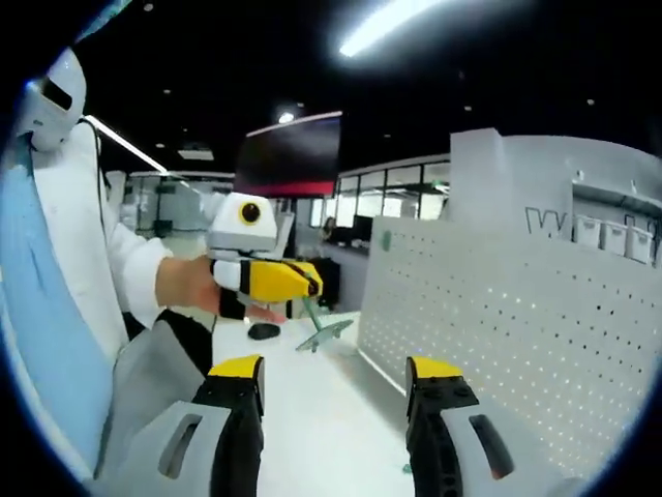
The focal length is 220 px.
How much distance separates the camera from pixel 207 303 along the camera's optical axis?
233mm

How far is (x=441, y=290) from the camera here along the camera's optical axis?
34.6cm

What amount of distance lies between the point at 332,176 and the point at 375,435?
74.8 centimetres

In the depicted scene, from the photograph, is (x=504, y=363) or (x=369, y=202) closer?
(x=504, y=363)

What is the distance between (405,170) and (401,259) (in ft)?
14.158

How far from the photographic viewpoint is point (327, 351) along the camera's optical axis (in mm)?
561

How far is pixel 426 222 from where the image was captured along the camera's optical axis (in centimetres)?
37.8

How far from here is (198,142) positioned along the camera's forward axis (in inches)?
130.69

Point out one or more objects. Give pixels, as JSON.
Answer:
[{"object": "white pegboard", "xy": [537, 341]}]

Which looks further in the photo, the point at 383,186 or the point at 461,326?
the point at 383,186

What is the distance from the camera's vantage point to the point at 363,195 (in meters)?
5.226

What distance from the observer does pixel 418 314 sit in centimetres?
39.1

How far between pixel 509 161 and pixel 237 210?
3.031m

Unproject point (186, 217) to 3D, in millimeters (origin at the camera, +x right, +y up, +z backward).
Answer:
(-3572, 926, -4374)

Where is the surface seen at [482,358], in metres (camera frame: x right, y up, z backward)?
(0.229, -0.159, -0.256)

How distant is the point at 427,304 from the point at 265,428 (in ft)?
1.211

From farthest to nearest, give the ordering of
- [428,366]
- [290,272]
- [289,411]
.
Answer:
[289,411] → [290,272] → [428,366]

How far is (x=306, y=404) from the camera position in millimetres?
358
